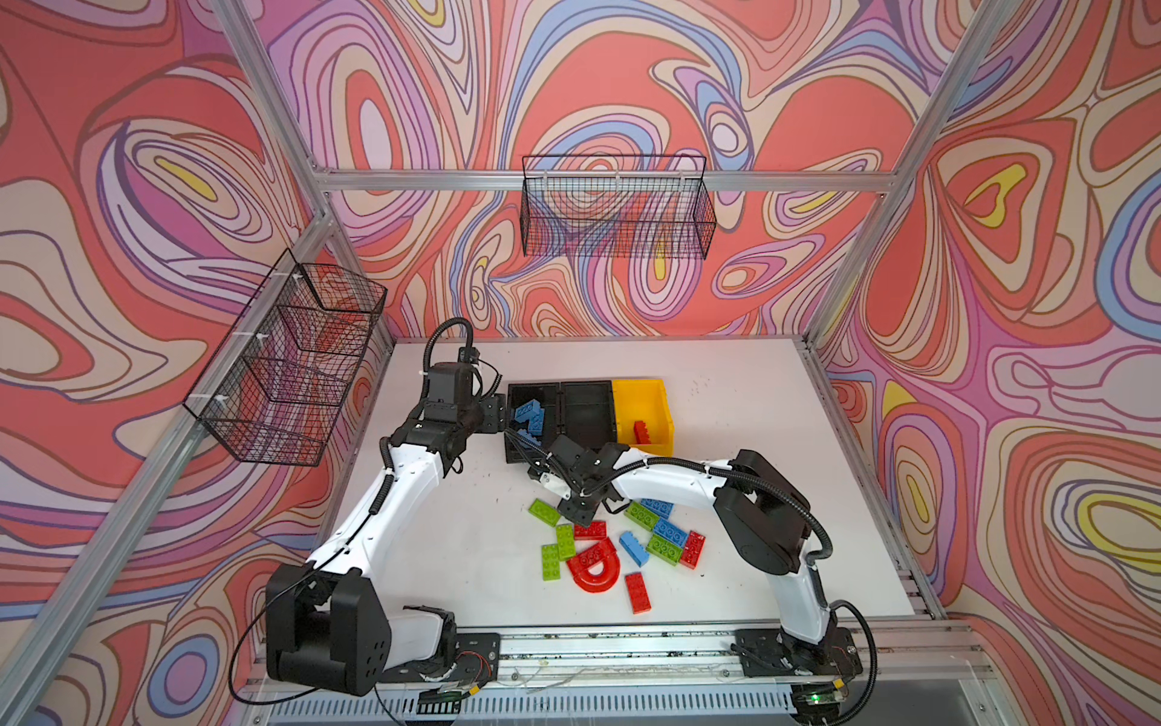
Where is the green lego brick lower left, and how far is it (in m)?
(551, 551), 0.857 m
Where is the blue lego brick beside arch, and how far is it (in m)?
(634, 547), 0.846 m
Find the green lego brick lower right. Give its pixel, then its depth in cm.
(662, 549), 85.1 cm
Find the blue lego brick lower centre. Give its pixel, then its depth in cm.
(674, 535), 86.6 cm
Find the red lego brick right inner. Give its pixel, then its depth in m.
(693, 542), 0.862 m
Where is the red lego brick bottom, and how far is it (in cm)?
(640, 603), 79.7 cm
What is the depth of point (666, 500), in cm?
61.2
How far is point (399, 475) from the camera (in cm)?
52.3
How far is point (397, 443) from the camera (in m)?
0.56
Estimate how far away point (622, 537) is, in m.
0.86
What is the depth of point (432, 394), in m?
0.63
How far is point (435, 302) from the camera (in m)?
1.19
